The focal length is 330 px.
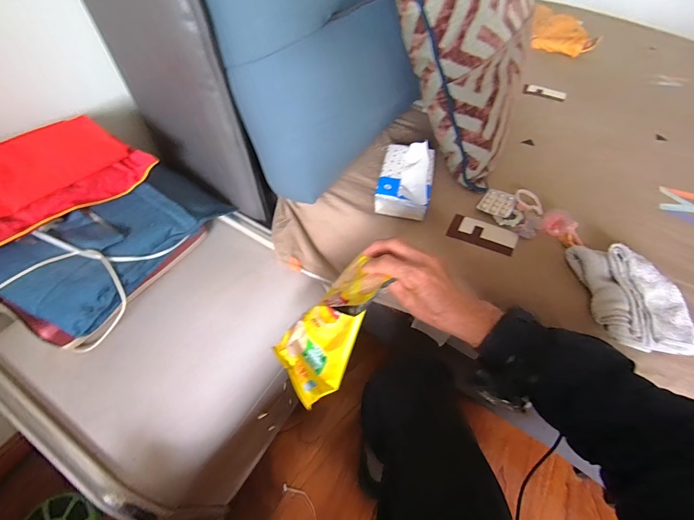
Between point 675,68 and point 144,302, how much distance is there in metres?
1.562

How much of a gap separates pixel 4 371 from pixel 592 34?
1626mm

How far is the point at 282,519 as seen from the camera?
2.455 feet

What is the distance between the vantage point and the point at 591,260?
52.3 cm

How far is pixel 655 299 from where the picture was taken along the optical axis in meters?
0.490

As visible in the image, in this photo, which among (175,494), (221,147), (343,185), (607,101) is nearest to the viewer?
(175,494)

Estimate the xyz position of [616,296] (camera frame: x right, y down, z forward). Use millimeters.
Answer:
(410, 56, 494)

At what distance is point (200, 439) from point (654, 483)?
1.749 ft

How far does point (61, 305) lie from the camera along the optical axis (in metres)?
0.446

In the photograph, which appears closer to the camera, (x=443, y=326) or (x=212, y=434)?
(x=443, y=326)

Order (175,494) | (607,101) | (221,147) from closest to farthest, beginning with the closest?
1. (175,494)
2. (221,147)
3. (607,101)

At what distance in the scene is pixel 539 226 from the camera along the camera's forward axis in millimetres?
582

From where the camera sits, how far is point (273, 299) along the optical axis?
1.955 feet

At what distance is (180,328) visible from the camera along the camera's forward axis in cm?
54.9

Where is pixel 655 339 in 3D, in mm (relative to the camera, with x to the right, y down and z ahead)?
(441, 114, 464)

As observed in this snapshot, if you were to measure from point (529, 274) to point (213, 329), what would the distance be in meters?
0.525

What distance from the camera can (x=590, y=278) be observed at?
0.516m

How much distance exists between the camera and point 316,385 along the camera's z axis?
1.307ft

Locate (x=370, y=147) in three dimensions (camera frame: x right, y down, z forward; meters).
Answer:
(0.051, -0.241, 0.714)

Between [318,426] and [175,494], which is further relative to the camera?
[318,426]

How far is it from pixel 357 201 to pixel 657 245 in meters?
0.560

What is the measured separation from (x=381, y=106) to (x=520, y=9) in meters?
0.283

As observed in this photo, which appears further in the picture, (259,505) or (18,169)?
(259,505)
